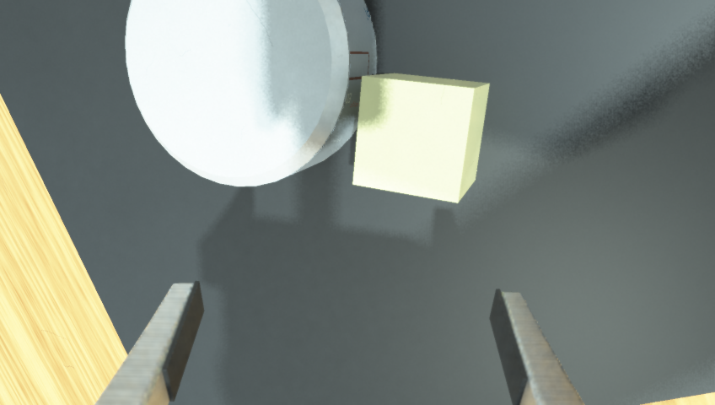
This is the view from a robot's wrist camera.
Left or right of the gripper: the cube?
Right
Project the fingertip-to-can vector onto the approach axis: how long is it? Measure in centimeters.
Approximately 7.4 centimeters
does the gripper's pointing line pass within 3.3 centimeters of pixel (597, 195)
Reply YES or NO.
NO
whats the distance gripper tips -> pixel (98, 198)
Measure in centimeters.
Approximately 17.9 centimeters
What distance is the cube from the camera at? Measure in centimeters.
Approximately 16.1 centimeters
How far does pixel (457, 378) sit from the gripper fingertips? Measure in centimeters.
Approximately 10.8 centimeters
